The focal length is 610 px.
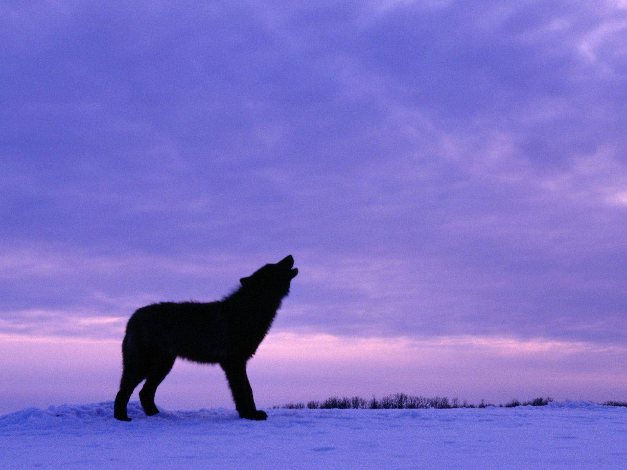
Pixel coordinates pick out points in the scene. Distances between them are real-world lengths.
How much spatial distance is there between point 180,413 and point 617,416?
24.7ft

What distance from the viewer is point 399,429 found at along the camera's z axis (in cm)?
845

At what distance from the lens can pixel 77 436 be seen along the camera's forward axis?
7.88 m

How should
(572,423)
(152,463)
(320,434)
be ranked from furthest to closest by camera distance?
(572,423), (320,434), (152,463)

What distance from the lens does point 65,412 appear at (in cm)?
968

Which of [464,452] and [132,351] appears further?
[132,351]

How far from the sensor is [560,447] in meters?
6.98

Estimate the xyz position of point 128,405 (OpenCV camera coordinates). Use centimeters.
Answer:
(-312, 288, 1028)

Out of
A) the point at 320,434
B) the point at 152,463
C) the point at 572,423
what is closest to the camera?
the point at 152,463

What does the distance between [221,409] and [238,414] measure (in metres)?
1.40

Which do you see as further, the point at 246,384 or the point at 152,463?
the point at 246,384

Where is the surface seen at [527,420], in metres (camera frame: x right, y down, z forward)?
(3.32, 2.88, 9.47)

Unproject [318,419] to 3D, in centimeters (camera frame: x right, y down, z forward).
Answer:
(7, 282, 932)

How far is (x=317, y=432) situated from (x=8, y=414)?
16.5 feet

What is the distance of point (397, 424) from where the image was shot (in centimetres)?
898

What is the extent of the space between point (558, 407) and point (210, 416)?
6775 mm

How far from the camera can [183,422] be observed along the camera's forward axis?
30.1 ft

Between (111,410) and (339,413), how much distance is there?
12.4ft

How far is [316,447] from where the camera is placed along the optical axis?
22.6 ft

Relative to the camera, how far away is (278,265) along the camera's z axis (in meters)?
9.87

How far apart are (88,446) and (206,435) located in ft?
4.73

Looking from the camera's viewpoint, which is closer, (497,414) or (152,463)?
(152,463)

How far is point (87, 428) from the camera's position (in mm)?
8555
